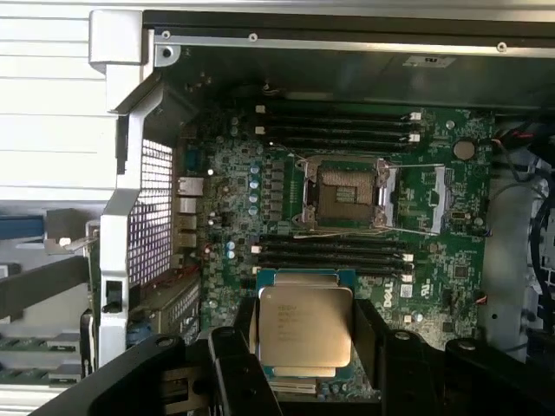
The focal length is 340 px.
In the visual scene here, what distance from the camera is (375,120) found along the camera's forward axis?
33.9 centimetres

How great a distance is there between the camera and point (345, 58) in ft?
0.761

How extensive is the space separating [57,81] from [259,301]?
1.242 ft

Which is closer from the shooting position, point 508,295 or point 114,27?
point 114,27

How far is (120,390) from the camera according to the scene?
77 mm

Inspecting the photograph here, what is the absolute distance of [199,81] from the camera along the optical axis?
0.920ft

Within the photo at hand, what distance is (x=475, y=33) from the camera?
0.611 ft

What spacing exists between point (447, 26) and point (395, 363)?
185 mm

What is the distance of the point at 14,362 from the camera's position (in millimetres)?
382

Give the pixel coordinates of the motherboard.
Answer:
(434, 191)

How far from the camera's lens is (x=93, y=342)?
0.303m

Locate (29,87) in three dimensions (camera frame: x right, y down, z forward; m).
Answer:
(-0.275, -0.139, 0.375)

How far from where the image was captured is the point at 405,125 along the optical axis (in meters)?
0.333

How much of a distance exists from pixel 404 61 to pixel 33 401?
1.681 ft

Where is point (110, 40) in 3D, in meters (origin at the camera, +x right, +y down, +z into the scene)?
(-0.096, -0.099, 0.195)

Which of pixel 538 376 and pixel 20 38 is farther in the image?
pixel 20 38

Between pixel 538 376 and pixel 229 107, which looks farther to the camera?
pixel 229 107

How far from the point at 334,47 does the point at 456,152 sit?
0.685 feet
